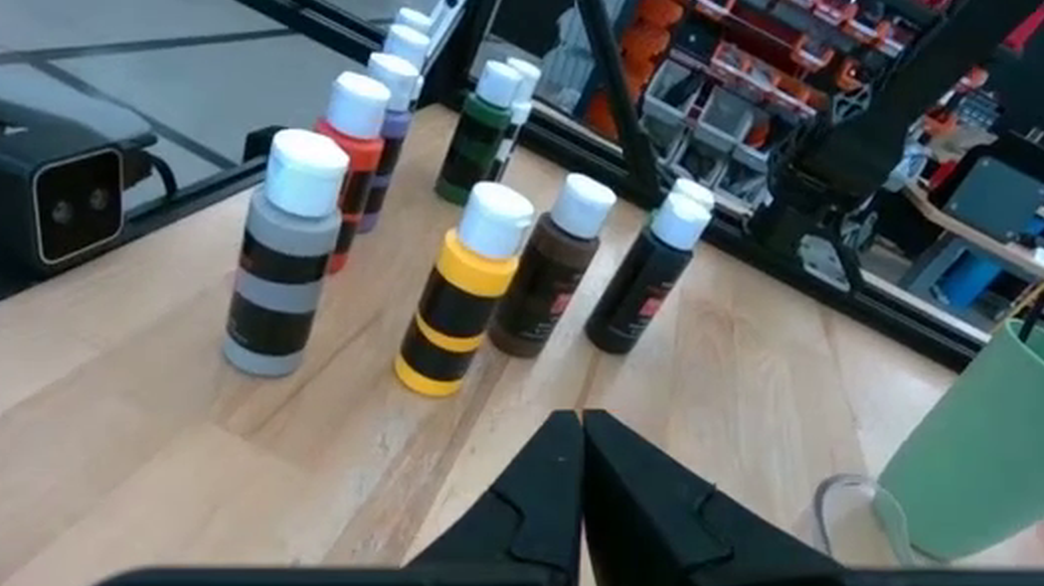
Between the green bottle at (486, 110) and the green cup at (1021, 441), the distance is 0.356 m.
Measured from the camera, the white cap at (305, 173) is 0.223 m away.
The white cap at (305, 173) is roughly 0.025 m across.
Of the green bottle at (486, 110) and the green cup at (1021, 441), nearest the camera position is the green cup.
